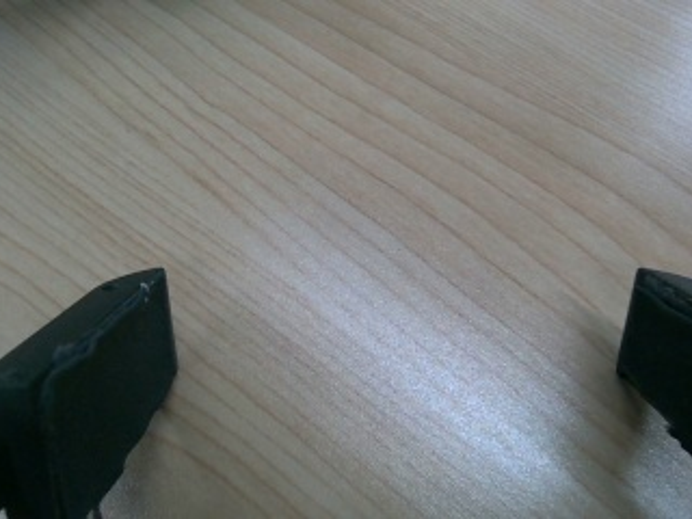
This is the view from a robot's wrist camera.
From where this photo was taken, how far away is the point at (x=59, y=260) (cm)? 11.1 cm
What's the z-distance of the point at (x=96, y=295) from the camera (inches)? 3.0 in
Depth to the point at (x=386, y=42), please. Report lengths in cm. 14.2 cm
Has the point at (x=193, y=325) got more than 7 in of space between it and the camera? No
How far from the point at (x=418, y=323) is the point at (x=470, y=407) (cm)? 2.0 cm
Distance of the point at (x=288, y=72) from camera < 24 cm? Yes
